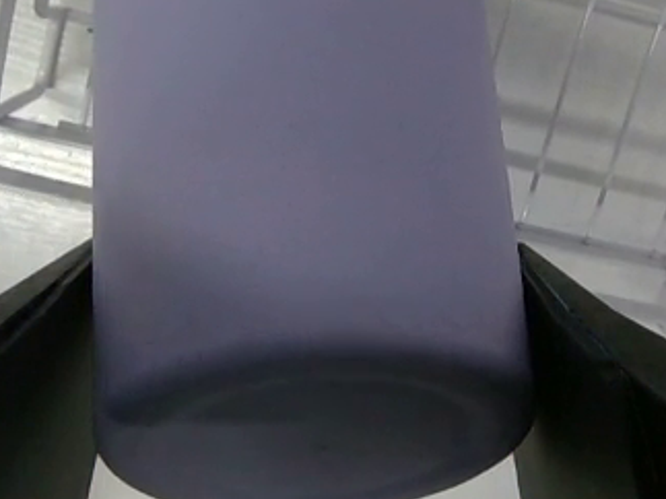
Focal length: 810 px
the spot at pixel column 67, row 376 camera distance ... 4.8 inches
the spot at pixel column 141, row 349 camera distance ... 4.1 inches
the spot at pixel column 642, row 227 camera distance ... 13.5 inches
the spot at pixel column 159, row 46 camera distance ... 4.3 inches
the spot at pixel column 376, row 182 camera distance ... 4.0 inches
